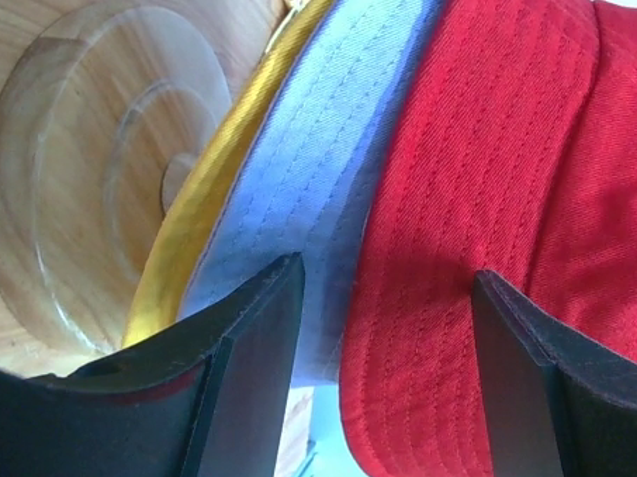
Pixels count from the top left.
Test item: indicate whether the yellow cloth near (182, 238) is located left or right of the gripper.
The yellow cloth near (182, 238)? left.
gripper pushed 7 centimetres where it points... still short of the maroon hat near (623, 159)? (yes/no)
no
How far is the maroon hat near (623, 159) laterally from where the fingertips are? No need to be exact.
7 centimetres to the right to line up with the maroon hat near (623, 159).
